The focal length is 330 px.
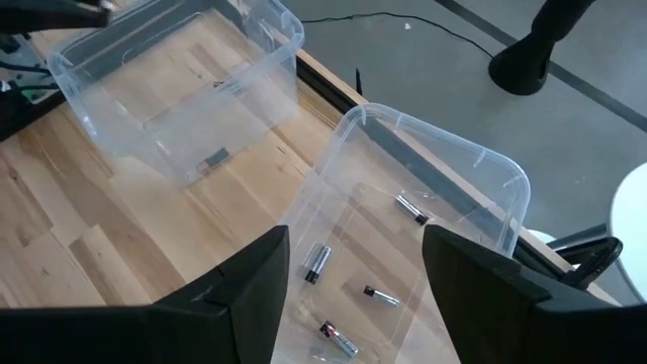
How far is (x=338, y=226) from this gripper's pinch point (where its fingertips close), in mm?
334

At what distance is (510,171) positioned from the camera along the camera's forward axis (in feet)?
1.034

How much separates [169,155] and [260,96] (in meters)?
0.131

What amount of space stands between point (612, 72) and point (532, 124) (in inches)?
21.90

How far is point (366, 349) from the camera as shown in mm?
384

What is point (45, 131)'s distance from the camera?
50.7cm

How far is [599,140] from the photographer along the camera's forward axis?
147.6 cm

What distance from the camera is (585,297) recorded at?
60 mm

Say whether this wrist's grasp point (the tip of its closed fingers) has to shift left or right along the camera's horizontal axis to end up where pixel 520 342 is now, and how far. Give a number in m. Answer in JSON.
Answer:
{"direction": "right", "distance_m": 0.025}

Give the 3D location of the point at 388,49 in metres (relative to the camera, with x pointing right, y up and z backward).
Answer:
(0.310, 0.699, -1.694)

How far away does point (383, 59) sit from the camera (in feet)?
5.481

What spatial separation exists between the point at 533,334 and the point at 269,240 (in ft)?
0.211

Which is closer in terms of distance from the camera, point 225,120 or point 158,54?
point 225,120

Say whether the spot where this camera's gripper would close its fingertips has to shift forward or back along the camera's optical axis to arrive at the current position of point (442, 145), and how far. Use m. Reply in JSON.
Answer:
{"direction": "forward", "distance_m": 0.217}

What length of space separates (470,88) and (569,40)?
646 millimetres

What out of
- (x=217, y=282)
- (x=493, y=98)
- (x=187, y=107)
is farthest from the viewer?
(x=493, y=98)

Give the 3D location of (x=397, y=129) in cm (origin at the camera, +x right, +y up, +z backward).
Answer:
(7.1, 5.5, -33.7)

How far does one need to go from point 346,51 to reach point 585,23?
1.302 meters

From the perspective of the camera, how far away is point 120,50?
1.440 ft

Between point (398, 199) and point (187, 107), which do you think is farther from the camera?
point (398, 199)

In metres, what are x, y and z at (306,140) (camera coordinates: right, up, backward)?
(-0.033, 0.066, -0.493)

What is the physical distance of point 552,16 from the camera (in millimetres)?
1271

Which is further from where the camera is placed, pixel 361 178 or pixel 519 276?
pixel 361 178

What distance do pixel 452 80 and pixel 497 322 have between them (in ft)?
5.695

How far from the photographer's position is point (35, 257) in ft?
1.415

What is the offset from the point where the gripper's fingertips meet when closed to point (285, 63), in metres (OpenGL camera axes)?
(-0.062, 0.161, -0.278)

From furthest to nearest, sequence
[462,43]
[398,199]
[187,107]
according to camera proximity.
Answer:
[462,43]
[398,199]
[187,107]
